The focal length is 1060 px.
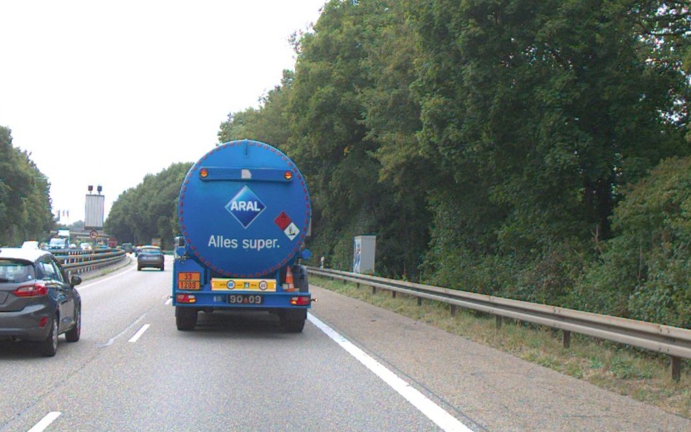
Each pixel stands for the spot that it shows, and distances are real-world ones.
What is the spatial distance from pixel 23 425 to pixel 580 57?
19574 mm

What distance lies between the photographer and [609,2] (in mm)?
24219

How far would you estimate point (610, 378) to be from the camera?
13354 millimetres

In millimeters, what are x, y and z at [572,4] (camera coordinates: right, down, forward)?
(5002, -4469, 24190)

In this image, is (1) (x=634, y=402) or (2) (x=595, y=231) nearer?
(1) (x=634, y=402)

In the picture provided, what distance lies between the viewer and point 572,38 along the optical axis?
29.3 metres

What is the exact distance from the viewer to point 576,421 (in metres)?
9.91

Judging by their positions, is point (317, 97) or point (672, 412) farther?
point (317, 97)

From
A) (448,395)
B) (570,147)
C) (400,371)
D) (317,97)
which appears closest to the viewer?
(448,395)

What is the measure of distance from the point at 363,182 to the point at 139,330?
30.6 m

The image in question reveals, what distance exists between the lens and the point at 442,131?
88.5 feet

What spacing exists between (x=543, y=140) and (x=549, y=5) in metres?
2.95

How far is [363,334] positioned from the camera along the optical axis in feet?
66.1

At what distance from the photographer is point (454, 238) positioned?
37.9m

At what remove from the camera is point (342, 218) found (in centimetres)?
5625

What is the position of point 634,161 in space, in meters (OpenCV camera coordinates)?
(6.54, -1.17, 24.83)

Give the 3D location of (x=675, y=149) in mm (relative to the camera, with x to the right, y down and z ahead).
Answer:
(7705, -1461, 25635)

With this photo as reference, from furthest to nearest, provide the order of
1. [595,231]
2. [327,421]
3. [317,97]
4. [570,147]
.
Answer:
1. [317,97]
2. [595,231]
3. [570,147]
4. [327,421]

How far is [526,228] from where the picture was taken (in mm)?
29486

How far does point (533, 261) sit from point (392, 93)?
957cm

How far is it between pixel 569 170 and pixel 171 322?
32.2 ft

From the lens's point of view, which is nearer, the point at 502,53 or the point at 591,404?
the point at 591,404

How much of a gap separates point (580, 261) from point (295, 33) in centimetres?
3947
